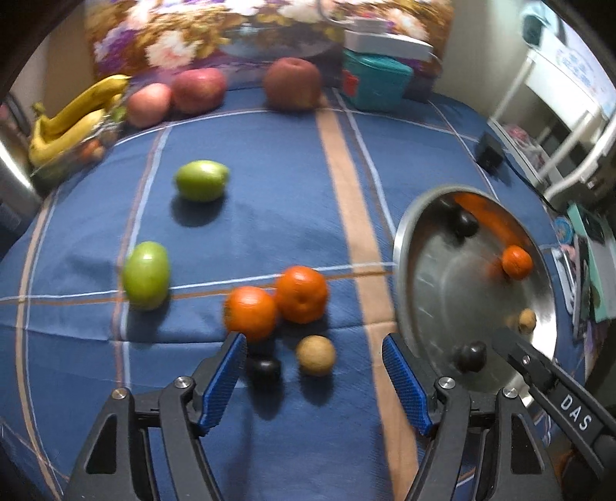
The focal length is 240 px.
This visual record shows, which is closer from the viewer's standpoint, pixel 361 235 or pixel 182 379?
pixel 182 379

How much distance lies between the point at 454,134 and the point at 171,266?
426 mm

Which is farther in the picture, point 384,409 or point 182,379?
point 384,409

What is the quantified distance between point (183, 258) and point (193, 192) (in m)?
0.06

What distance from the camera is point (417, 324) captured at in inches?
6.60

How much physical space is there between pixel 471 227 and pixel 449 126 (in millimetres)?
240

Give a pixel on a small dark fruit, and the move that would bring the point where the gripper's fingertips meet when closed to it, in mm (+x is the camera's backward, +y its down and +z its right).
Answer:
[264,370], offset (1, 24, -28)

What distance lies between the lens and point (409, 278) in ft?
0.57

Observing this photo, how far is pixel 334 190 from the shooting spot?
0.661 feet

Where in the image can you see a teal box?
[374, 77]

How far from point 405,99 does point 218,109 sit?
30.8cm

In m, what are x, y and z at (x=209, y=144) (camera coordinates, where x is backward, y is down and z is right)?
(-0.213, -0.137, -0.111)

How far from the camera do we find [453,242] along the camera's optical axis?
0.20m

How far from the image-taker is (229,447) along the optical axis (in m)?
0.12

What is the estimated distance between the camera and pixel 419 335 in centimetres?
16.4

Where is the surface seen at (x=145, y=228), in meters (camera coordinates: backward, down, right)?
(-0.172, -0.039, -0.150)

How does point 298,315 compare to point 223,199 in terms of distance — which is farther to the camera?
point 223,199

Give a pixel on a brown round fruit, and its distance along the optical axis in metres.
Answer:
(316,355), 0.134 metres

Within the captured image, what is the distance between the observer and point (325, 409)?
140 mm

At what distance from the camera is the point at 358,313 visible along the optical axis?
6.55 inches
